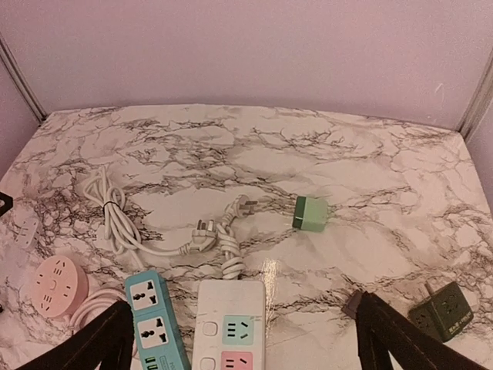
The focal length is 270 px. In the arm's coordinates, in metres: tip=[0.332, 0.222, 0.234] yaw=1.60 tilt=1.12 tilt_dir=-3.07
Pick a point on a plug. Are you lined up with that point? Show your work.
Plug: at (204, 235)
Spot straight below the gripper: (259, 345)
Offset right in the picture ≈ -0.066 m
Offset up in the picture ≈ 0.140 m
Picture right, in the arm's axes = (cos(yaw), sin(yaw)) = (cos(1.60), sin(1.60)) = (-0.029, 1.000)
Picture up, in the arm's axes = (-sin(yaw), cos(yaw)) = (-1.000, -0.029)
Move = offset right × picture right + offset up × picture up = -0.066 × (-0.029, 1.000) + 0.140 × (-1.000, -0.029) = (-0.138, -0.070) m
Target = tip + move = (0.332, 0.222) + (-0.138, -0.070) = (0.194, 0.152) m
Distance to move = √((-0.138)² + (-0.070)²) = 0.155 m
Lined up (within 0.02 m)? 0.155 ≥ 0.02, so no
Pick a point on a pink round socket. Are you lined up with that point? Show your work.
Pink round socket: at (60, 285)
Spot straight below the gripper: (259, 345)
Offset right in the picture ≈ -0.282 m
Offset up in the picture ≈ 0.057 m
Picture right, in the arm's axes = (cos(yaw), sin(yaw)) = (cos(1.60), sin(1.60)) = (-0.029, 1.000)
Picture up, in the arm's axes = (-sin(yaw), cos(yaw)) = (-1.000, -0.029)
Move = offset right × picture right + offset up × picture up = -0.282 × (-0.029, 1.000) + 0.057 × (-1.000, -0.029) = (-0.049, -0.284) m
Target = tip + move = (0.332, 0.222) + (-0.049, -0.284) = (0.283, -0.062) m
Distance to move = √((-0.049)² + (-0.284)²) = 0.288 m
Lined up (within 0.02 m)? 0.288 ≥ 0.02, so no
